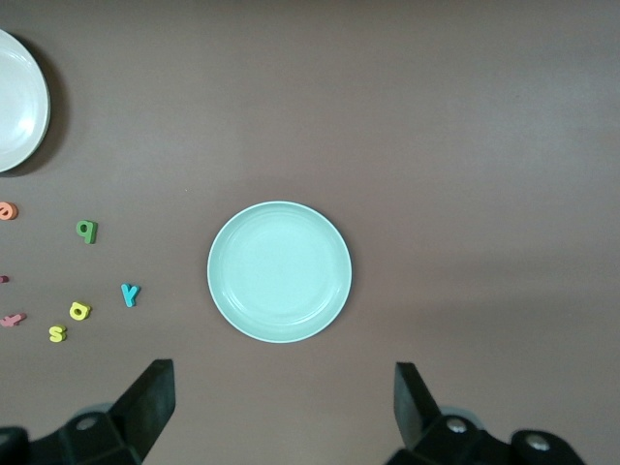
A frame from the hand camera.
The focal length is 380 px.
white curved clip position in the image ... no white curved clip in this image
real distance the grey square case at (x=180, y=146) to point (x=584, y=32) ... not found
green plate position in the image ... (x=279, y=272)
